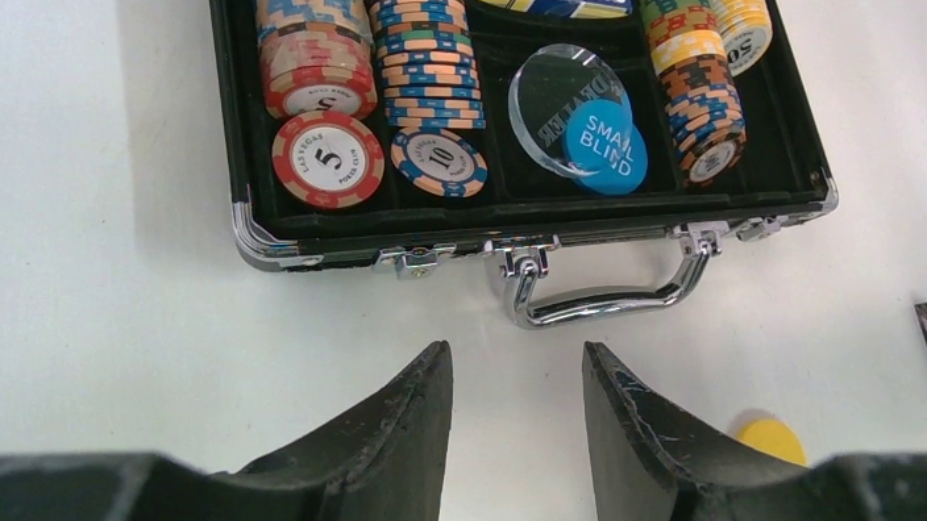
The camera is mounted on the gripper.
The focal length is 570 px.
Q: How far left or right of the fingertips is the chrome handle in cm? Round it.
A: 4 centimetres right
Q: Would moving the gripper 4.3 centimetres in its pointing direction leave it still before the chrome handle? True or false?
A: true
